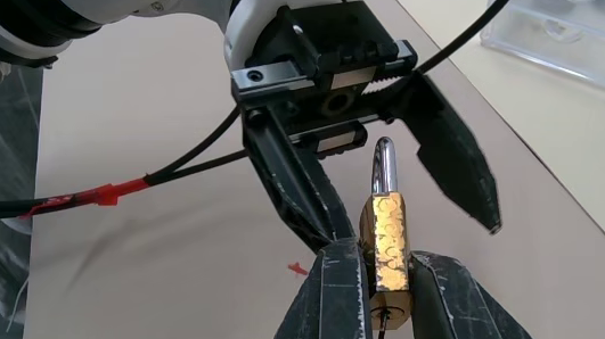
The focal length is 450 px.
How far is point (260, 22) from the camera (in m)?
0.18
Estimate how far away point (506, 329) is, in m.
0.07
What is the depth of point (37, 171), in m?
0.33
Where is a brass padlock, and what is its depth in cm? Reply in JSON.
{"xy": [386, 249], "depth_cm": 9.6}
